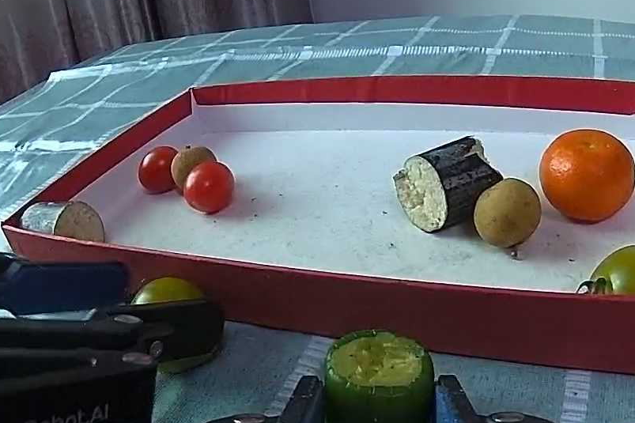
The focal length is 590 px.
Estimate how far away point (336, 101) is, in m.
0.369
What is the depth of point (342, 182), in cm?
31.4
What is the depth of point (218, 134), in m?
0.401
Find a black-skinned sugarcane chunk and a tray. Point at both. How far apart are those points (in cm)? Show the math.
Black-skinned sugarcane chunk: at (438, 184), depth: about 24.9 cm
Tray: at (315, 248), depth: about 26.6 cm
Gap across the image: about 6.0 cm
Depth gap = 26.6 - 24.9 = 1.7 cm
Straight-line distance = sqrt(gap across the image^2 + depth gap^2) = sqrt(6.0^2 + 1.7^2) = 6.2 cm
